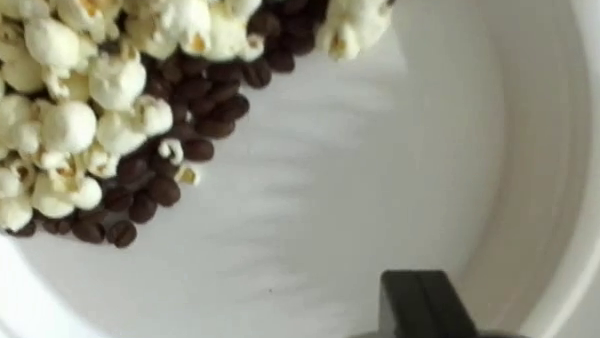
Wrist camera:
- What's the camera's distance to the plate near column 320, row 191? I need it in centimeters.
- 23 centimeters.
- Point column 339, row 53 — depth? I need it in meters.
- 0.21 meters.
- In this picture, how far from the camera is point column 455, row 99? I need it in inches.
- 9 inches.
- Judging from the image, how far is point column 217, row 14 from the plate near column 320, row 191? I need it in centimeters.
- 6 centimeters.
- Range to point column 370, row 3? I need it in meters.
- 0.21 meters.
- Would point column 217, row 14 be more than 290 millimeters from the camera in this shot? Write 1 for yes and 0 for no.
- 0
